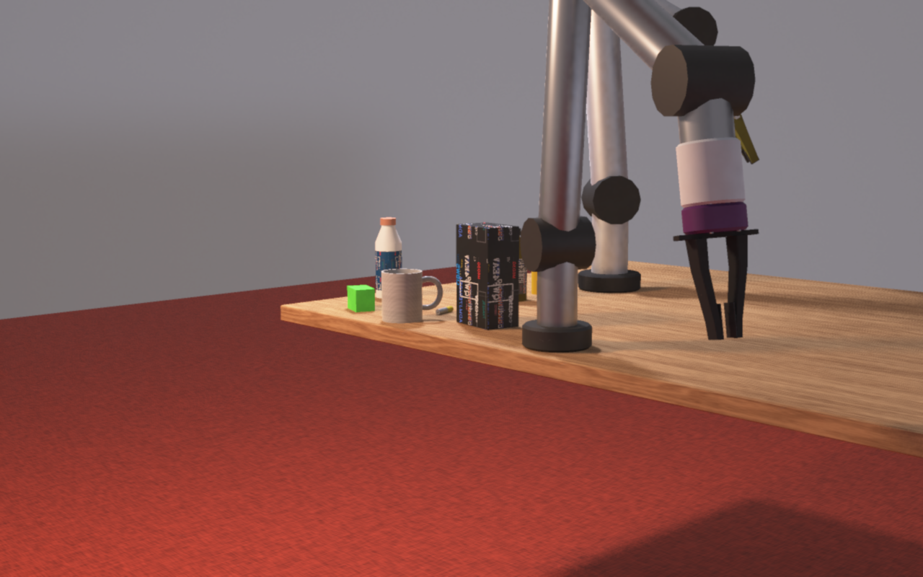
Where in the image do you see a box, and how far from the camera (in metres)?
(487, 275), 1.881 metres

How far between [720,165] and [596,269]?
105.2 centimetres

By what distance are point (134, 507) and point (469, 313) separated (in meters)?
1.58

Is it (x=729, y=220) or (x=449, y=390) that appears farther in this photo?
(x=449, y=390)

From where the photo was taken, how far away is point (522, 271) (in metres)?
2.19

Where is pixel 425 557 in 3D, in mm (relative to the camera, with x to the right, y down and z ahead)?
(-85, 642, 2750)

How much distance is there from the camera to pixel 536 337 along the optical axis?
1.71m

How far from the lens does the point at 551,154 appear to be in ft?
5.49

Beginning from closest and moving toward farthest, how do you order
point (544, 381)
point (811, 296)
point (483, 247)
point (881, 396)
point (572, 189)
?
1. point (881, 396)
2. point (572, 189)
3. point (483, 247)
4. point (811, 296)
5. point (544, 381)

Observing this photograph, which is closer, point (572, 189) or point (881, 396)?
point (881, 396)

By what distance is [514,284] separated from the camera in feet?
6.27

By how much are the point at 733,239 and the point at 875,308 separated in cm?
90.3

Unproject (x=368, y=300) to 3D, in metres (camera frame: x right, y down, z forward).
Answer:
(-0.168, 0.022, 2.087)

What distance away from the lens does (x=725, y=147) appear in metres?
1.29

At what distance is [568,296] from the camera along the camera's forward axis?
1.72 meters

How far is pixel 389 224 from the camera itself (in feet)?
7.33

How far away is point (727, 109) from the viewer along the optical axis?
1.30 m

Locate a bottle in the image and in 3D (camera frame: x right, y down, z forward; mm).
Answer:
(387, 251), at (-143, -72, 2230)

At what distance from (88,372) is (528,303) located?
10.364 feet
